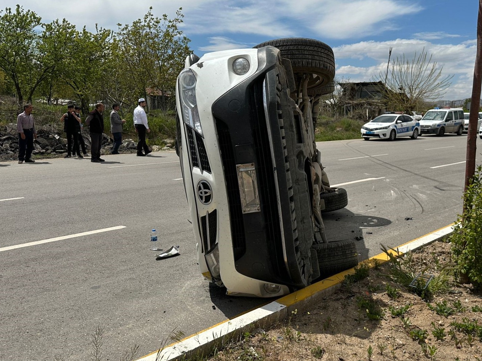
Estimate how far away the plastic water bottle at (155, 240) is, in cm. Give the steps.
Edges: (151, 229), (158, 250)
Real size ≈ 26.6 cm
Size in the image = sqrt((158 - 151)^2 + (250 - 229)^2) = 22 px
Focal length ≈ 450 px
Depth = focal length * real size / size in the image = 450 * 26.6 / 22 = 544.1 cm
